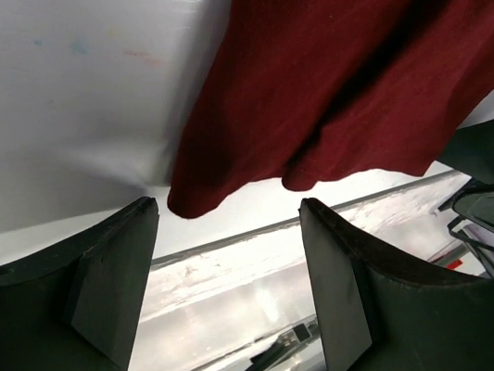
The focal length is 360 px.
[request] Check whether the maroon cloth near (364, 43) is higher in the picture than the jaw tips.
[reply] yes
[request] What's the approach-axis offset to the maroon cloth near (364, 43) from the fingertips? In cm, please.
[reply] 4cm
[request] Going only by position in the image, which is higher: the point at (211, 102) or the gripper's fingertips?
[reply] the point at (211, 102)
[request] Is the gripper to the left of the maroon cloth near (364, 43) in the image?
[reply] yes
